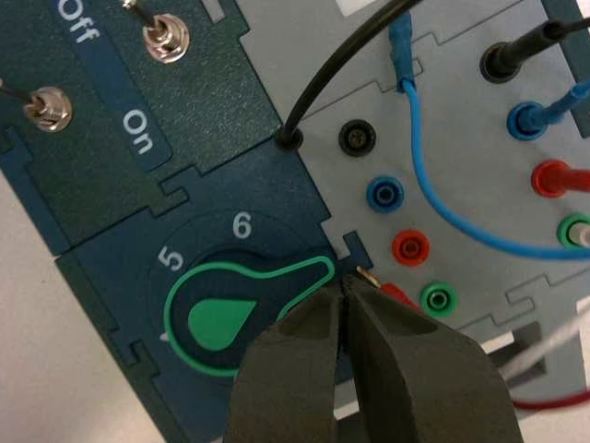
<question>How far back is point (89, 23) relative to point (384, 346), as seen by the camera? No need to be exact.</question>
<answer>0.06 m.</answer>
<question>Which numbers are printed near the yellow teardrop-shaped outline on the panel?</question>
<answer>The teardrop-shaped outline is green rather than yellow, and the numbers 5 and 6 are printed near it.</answer>
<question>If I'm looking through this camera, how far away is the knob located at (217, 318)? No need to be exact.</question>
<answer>0.14 m.</answer>
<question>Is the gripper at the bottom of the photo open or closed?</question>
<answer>Closed or nearly closed.</answer>
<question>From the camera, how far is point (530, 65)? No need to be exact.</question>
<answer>0.13 m.</answer>
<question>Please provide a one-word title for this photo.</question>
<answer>Electronics</answer>
